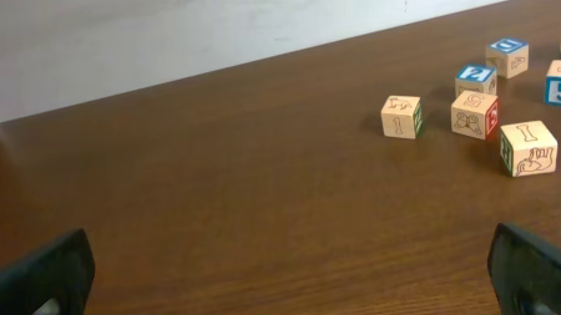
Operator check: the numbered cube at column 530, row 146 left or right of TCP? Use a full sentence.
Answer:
To line up with the numbered cube at column 530, row 146, the gripper must shift right.
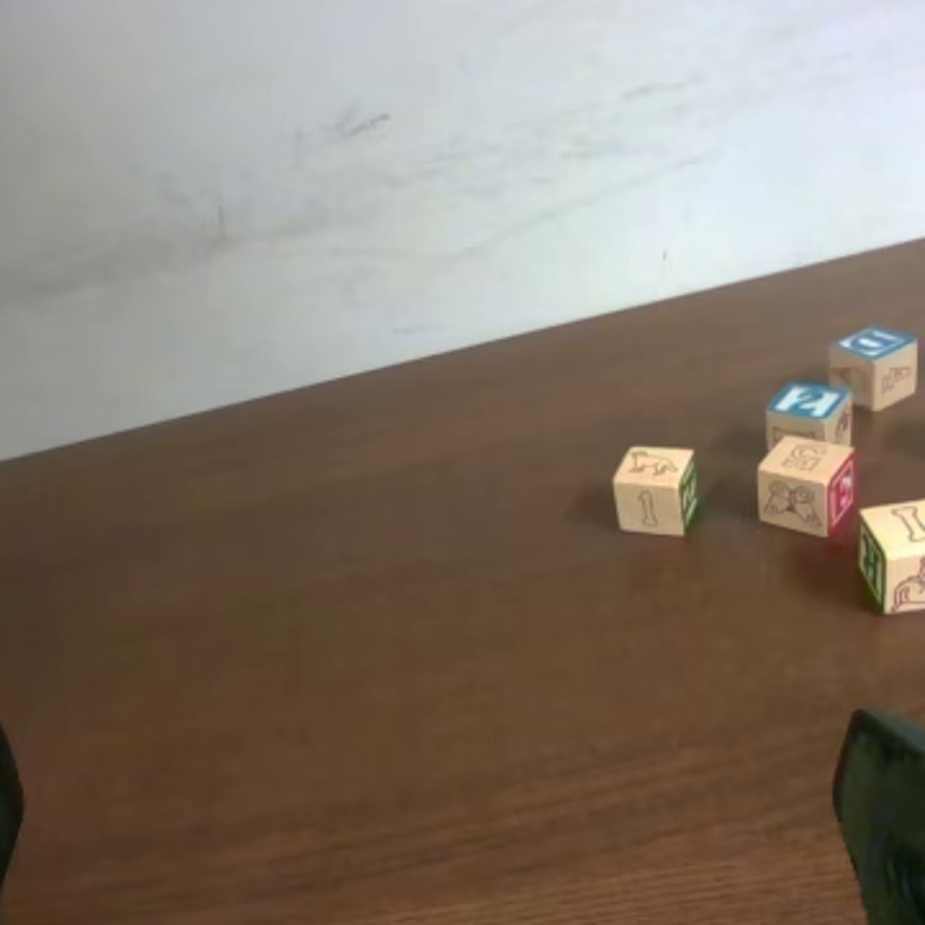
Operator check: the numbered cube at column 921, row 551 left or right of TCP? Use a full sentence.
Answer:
To line up with the numbered cube at column 921, row 551, the gripper must shift right.
